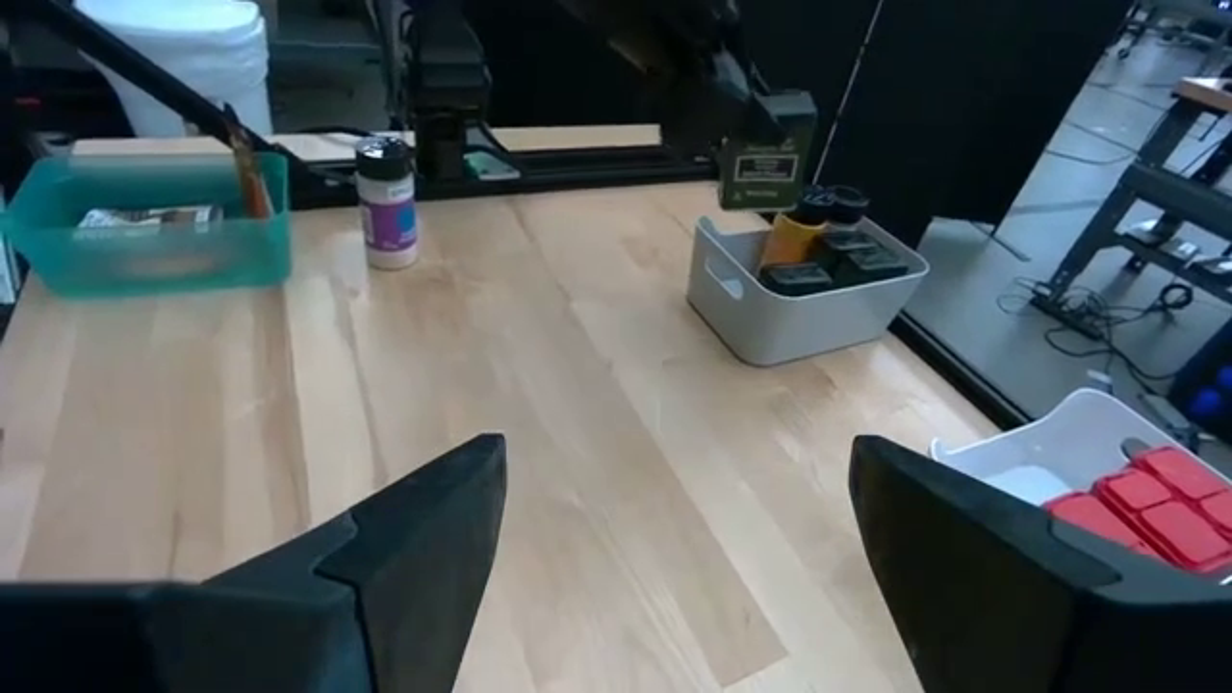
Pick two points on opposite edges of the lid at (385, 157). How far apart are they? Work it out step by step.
Physical size ~ 4.5 cm
Edge pixels: (357, 157), (412, 157)
Apparent size = 412 - 357 = 55 px
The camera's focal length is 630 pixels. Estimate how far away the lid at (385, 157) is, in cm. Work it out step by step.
Distance = focal length * physical size / apparent size = 630 * 4.5 / 55 = 51.5 cm
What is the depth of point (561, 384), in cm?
50.2
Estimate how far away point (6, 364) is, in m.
0.43
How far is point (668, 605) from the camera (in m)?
0.37
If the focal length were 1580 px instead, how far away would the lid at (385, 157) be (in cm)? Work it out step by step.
Distance = focal length * physical size / apparent size = 1580 * 4.5 / 55 = 129.3 cm
